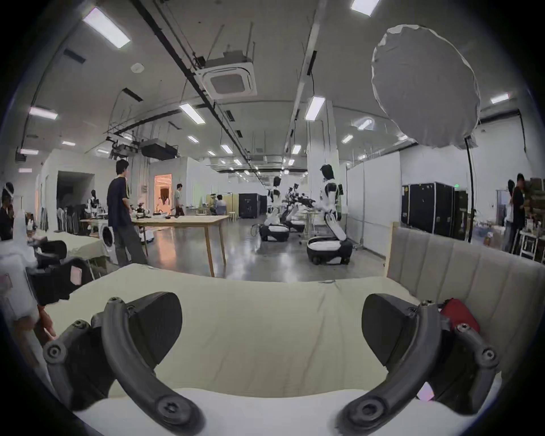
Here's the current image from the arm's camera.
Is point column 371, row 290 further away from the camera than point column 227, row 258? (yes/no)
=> no
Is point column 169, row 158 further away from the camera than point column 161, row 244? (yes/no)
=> yes
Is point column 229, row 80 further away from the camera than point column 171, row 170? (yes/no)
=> no
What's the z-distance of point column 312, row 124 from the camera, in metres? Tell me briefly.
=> The depth at point column 312, row 124 is 5.43 m.
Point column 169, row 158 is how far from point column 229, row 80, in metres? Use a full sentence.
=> Between point column 229, row 80 and point column 169, row 158, the distance is 5.57 m.
